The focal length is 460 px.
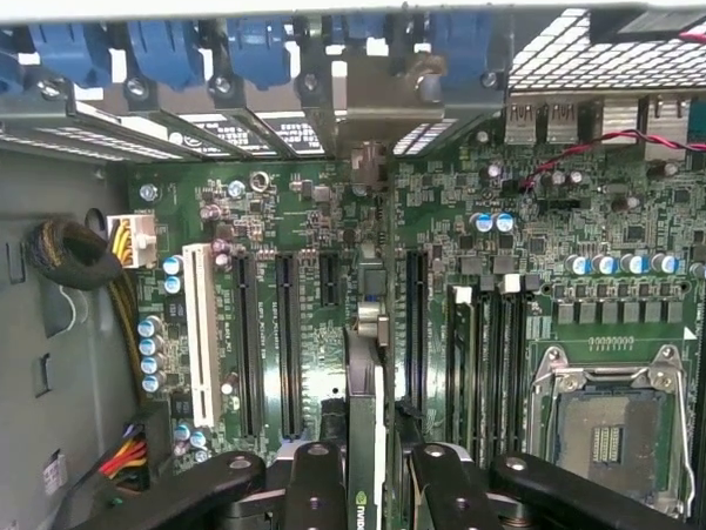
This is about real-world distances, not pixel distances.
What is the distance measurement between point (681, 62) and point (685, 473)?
0.199 meters

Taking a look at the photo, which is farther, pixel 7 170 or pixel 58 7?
pixel 7 170

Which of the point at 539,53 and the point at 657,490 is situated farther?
the point at 657,490

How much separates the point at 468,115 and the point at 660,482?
22.5 centimetres

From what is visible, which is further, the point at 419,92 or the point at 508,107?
the point at 508,107

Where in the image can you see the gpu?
(367,417)

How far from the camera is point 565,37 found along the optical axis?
12.2 centimetres

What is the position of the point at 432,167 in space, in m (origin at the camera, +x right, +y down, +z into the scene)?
(0.037, -0.045, 0.216)

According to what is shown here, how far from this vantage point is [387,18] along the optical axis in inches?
3.82

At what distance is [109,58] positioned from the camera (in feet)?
0.334

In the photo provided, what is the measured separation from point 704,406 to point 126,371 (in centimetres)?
28.6

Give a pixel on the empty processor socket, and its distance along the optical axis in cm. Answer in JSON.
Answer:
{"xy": [612, 424], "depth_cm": 22.9}

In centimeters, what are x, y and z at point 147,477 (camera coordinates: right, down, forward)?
(-9.5, 9.8, 20.9)

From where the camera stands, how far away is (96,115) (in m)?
0.118

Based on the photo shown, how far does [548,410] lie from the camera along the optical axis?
0.748ft

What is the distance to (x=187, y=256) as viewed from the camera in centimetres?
21.0

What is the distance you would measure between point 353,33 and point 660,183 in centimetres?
18.5

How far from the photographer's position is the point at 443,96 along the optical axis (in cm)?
10.8

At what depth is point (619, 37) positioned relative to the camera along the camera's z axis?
87 mm
